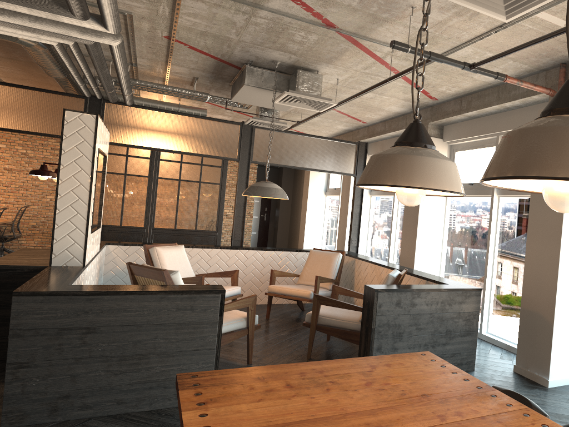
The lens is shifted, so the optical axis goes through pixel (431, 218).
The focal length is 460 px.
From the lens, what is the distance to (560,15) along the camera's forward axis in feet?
11.5

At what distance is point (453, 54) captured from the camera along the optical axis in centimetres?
455

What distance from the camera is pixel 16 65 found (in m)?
6.40

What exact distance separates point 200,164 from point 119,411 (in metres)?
5.68

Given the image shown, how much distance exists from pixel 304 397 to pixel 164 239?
727 centimetres

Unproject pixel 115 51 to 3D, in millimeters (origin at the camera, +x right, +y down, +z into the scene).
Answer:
(-2787, -1463, 4073)

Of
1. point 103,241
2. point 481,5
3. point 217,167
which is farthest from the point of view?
point 217,167

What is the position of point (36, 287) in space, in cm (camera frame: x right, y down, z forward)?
(-249, 44, 293)

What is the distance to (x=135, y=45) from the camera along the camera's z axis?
510 cm

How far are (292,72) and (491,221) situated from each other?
10.1ft

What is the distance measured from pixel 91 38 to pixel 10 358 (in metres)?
2.54

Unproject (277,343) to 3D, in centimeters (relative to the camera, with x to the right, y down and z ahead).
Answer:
(-165, 134, 497)

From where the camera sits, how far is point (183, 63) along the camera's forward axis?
5.63 metres

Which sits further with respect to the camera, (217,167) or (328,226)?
(328,226)

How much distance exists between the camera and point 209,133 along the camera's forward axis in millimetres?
7068

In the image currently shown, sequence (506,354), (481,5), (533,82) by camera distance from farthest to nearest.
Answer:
1. (506,354)
2. (533,82)
3. (481,5)

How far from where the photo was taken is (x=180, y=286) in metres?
3.39

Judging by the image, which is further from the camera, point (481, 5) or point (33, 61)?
point (33, 61)

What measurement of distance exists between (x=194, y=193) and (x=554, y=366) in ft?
21.7

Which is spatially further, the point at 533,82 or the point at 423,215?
the point at 423,215

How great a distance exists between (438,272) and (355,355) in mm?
2451

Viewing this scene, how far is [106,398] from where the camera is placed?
3033mm

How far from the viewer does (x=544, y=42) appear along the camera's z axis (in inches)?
160
